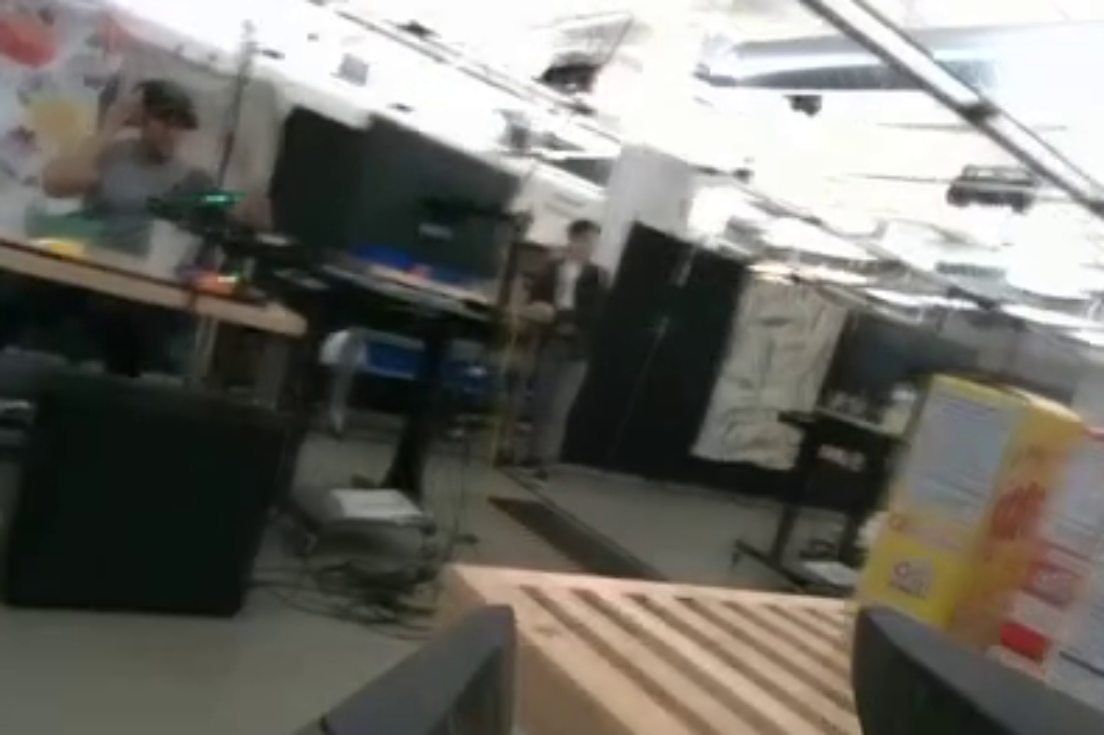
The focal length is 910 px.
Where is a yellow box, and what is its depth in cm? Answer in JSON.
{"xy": [999, 434], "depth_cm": 35.7}
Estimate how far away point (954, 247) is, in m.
5.087
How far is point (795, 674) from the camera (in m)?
0.325
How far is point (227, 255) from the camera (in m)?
2.810
